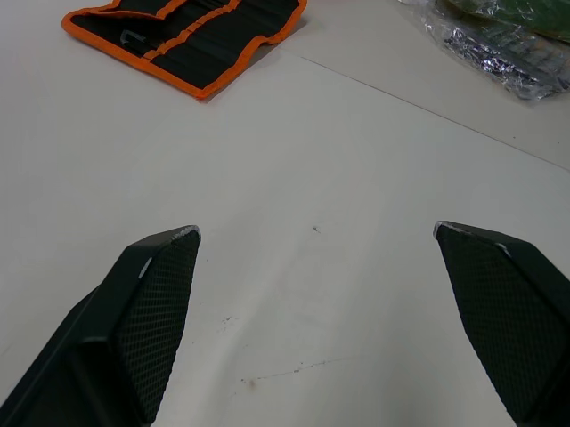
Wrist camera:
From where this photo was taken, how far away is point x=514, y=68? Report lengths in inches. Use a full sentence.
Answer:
Measured from the camera, point x=514, y=68 is 15.2 in away.
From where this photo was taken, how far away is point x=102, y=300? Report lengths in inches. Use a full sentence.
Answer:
Measured from the camera, point x=102, y=300 is 2.4 in away.
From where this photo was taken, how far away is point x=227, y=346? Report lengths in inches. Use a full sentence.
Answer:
Measured from the camera, point x=227, y=346 is 6.6 in away.
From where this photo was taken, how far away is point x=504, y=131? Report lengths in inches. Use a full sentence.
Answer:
Measured from the camera, point x=504, y=131 is 13.0 in away.
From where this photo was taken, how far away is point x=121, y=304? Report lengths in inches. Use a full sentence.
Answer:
Measured from the camera, point x=121, y=304 is 2.4 in away.
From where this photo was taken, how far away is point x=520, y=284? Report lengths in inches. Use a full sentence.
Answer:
Measured from the camera, point x=520, y=284 is 2.6 in away.
